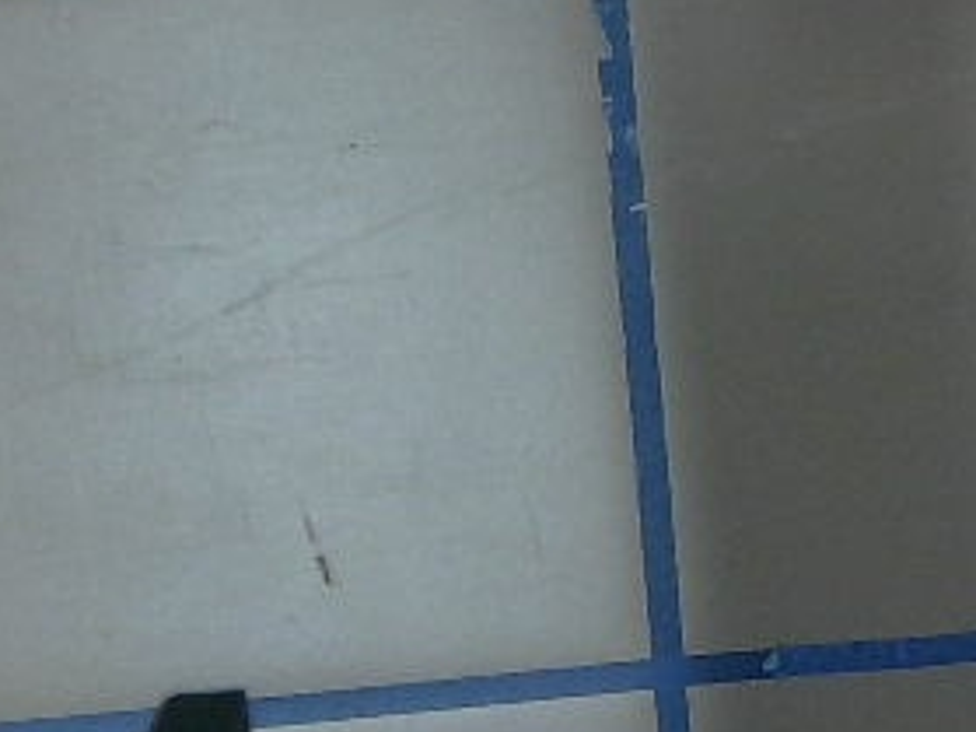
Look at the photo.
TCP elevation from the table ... 31.8 cm
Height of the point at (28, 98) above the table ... 0.0 cm
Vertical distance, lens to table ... 46.7 cm
